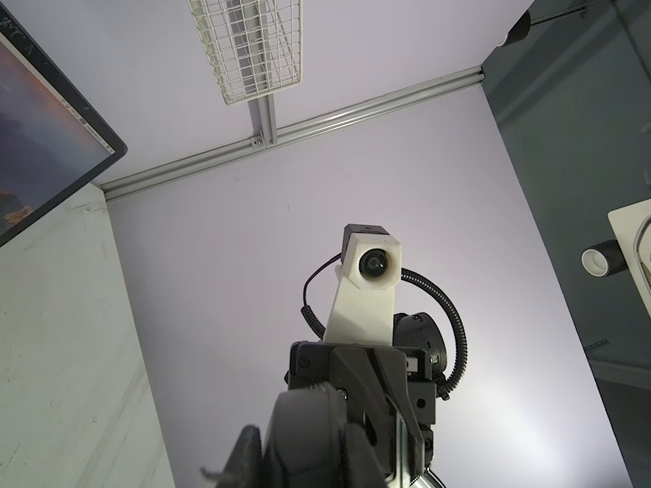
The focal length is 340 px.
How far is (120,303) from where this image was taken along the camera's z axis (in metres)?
0.636

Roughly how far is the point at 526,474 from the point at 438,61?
2.881ft

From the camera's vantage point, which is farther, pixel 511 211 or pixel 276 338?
pixel 511 211

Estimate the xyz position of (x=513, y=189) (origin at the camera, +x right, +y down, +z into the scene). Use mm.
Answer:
(452, -122, 848)

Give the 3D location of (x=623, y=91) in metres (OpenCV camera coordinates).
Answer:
(1.916, -0.920, 2.321)

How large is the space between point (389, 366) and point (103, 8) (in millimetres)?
489

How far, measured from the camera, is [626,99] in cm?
230.9

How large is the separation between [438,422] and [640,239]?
65.91 inches

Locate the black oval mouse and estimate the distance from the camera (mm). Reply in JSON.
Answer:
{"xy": [317, 427], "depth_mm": 85}

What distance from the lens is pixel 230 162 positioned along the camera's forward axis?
799 mm

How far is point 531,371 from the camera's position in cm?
78.1

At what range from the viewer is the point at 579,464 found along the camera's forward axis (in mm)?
758

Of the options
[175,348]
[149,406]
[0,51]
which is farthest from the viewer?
[175,348]

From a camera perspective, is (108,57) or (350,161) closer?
(108,57)

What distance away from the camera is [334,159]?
82.2cm

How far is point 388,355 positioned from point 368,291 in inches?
1.65

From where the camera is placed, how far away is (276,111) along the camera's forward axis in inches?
28.72

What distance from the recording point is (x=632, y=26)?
2.255m
